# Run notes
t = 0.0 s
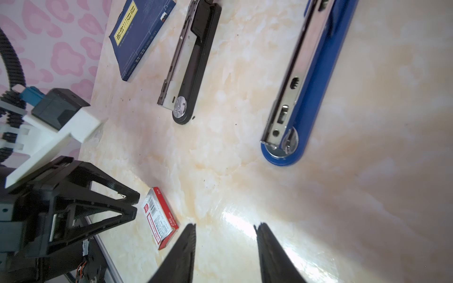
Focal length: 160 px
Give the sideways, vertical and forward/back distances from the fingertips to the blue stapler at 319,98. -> right by 0.077 m; up by 0.060 m; forward by 0.066 m
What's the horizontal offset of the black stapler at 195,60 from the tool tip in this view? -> left by 0.036 m
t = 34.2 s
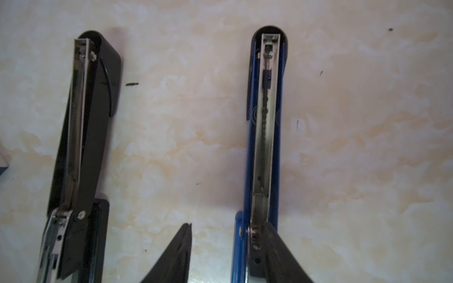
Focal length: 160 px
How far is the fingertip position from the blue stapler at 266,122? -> 0.074 m
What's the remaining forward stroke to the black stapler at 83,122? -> 0.061 m
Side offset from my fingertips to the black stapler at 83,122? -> left by 0.113 m
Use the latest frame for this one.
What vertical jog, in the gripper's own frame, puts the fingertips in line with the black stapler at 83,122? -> up by 0.043 m
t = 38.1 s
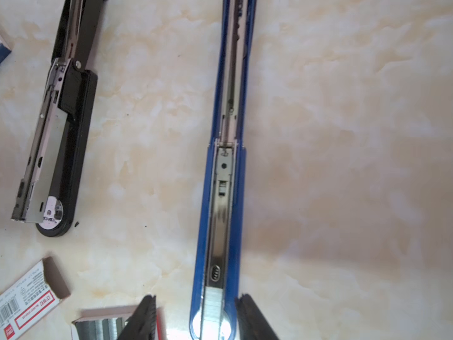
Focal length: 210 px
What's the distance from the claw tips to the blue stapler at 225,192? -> 0.079 m
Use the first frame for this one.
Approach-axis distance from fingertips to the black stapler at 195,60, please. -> 0.172 m
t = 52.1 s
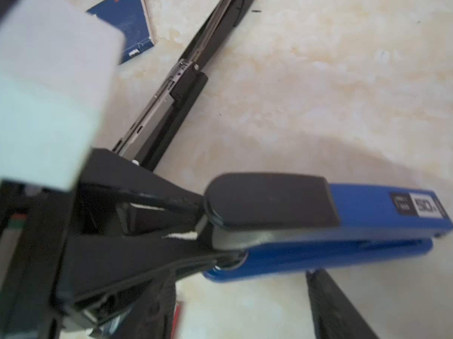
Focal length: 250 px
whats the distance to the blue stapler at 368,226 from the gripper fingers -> 0.072 m
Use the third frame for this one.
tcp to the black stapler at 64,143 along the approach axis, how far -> 0.133 m
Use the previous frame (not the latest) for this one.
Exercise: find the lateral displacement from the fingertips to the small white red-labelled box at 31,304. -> left by 0.143 m
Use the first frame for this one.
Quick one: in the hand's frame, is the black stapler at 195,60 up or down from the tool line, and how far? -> up by 0.083 m
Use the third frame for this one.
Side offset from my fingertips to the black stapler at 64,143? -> left by 0.119 m
